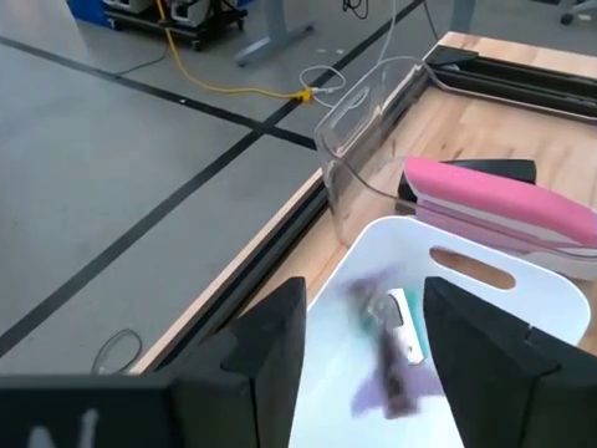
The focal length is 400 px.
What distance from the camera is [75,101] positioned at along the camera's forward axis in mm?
2398

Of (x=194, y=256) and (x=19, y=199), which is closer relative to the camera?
(x=194, y=256)

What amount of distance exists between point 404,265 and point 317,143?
0.115 m

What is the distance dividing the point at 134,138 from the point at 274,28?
1.256m

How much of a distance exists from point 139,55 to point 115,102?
1.983ft

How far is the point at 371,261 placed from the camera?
281 millimetres

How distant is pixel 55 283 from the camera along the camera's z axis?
1.490 meters

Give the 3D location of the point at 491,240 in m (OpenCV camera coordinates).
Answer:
(0.158, 0.014, 0.317)

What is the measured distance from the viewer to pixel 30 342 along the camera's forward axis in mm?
1332

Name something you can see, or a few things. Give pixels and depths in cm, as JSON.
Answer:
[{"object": "pink stapler", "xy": [511, 203], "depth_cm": 28.5}, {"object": "blurry purple-and-teal remover", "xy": [384, 355], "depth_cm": 28.0}]

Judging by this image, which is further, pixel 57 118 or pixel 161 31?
pixel 161 31

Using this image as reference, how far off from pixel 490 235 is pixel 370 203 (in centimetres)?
10.4

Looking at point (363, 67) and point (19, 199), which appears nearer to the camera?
point (19, 199)

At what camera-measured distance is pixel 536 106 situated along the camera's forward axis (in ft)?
1.565

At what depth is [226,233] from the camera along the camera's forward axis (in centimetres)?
158.9

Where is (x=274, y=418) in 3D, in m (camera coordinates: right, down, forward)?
(-0.004, 0.035, 0.072)

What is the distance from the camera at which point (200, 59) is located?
2687 mm

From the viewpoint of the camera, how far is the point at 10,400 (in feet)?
0.121
